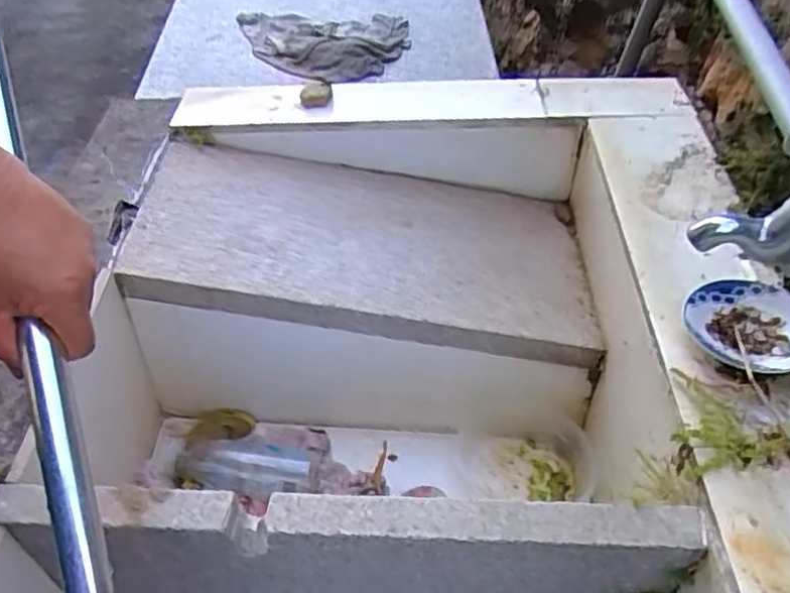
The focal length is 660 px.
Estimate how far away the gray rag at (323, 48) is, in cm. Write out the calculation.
Endpoints: (243, 37), (411, 38)
True span ≈ 29.3 cm
Span in the image = √((411 - 243)² + (38 - 37)²) = 168 px
Depth = focal length · true span / span in the image = 660 · 29.3 / 168 = 115.1 cm
